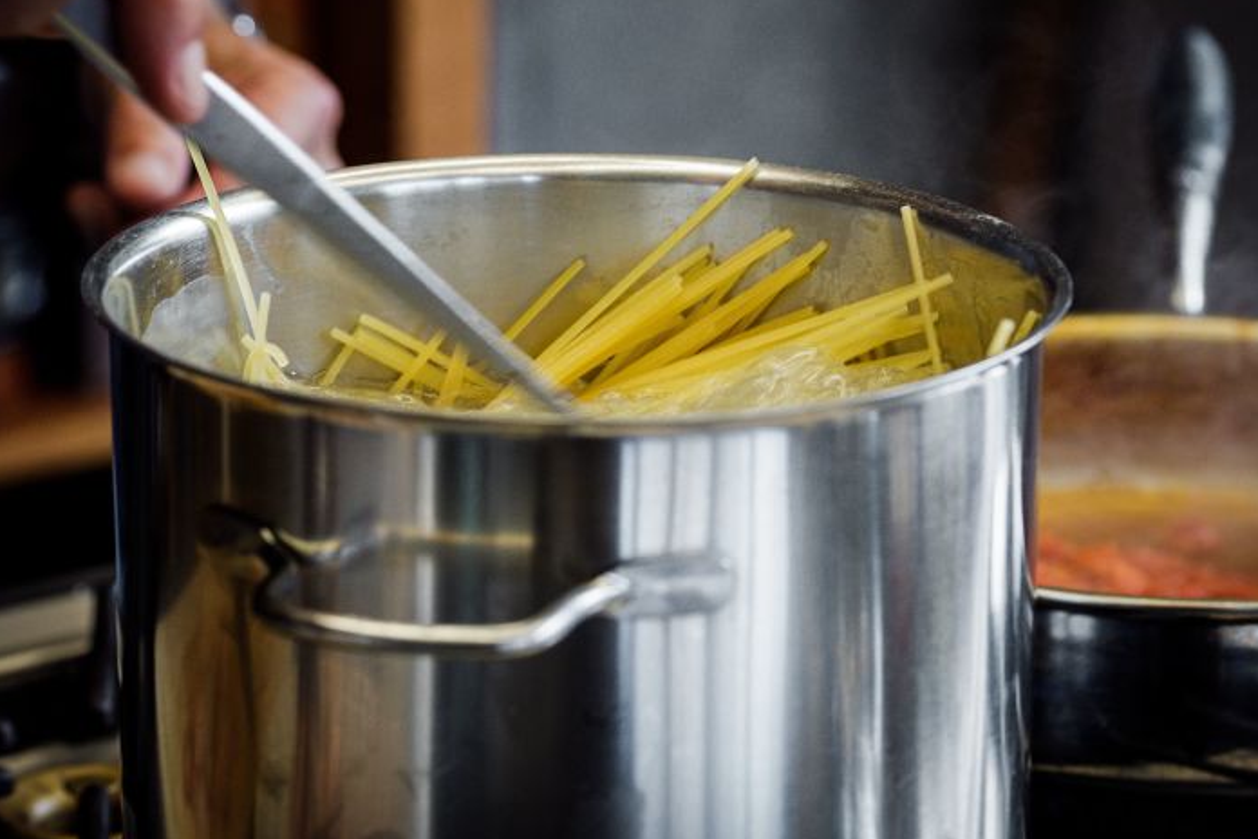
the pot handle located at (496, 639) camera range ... 566mm.
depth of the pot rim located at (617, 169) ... 773mm.
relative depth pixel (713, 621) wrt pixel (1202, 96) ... -398mm.
